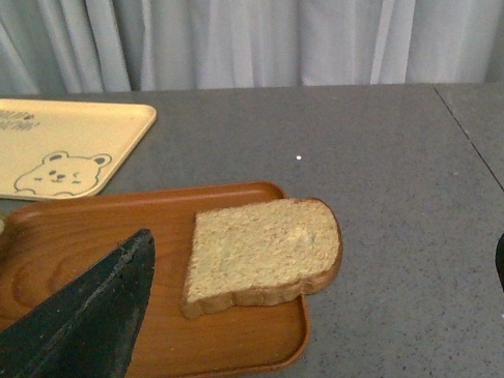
in-plane offset from the gripper axis to the squarish brown bread slice: Left by 4 centimetres, down by 20 centimetres
the squarish brown bread slice distance from lens: 37 centimetres
